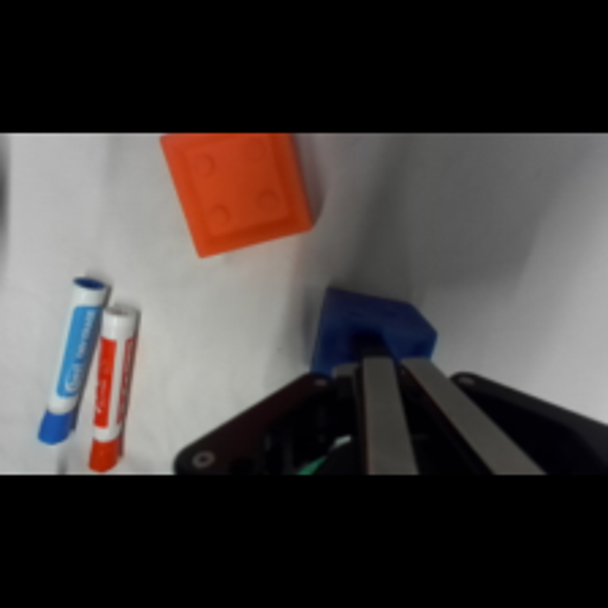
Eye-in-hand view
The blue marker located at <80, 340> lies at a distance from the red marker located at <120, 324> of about 29 millimeters.
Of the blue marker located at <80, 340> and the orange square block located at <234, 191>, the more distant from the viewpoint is the blue marker.
